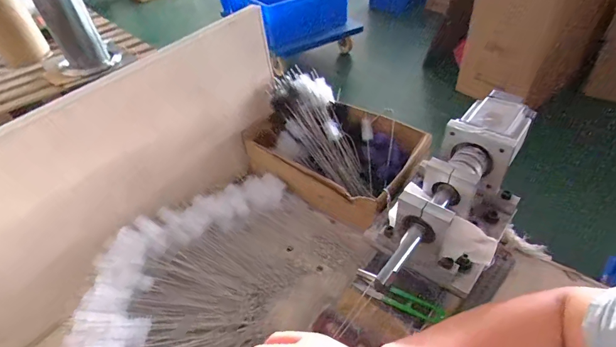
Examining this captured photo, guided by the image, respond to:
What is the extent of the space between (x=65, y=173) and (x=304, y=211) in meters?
0.338

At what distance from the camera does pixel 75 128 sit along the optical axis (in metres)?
0.459

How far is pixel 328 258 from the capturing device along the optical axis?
1.840ft

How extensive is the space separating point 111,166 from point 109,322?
8.19 inches

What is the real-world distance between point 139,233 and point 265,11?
236.6cm

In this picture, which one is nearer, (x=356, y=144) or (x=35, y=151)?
(x=35, y=151)

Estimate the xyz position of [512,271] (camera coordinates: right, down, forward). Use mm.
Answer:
(297, 142, 518)

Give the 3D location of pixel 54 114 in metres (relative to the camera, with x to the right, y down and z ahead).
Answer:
(-0.298, -0.070, 0.437)

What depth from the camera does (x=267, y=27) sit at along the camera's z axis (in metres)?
2.663

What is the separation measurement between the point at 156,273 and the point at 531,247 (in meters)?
0.533

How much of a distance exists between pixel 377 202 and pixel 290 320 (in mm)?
202

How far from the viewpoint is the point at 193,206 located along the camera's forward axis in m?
0.584

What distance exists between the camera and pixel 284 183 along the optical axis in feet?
2.112

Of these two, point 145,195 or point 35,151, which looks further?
point 145,195

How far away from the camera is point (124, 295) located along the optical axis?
1.472 ft

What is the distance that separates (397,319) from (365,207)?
0.516ft

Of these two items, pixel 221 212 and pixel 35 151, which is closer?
pixel 35 151

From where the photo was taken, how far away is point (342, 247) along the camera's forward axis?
56.7 cm

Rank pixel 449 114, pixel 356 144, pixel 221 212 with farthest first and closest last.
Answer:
pixel 449 114
pixel 356 144
pixel 221 212

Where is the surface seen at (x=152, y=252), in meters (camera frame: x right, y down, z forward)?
(-0.213, 0.108, 0.501)

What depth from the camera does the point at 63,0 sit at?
2.297 m

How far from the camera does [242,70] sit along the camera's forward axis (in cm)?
61.9

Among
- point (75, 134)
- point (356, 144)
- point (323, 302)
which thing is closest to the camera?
point (75, 134)
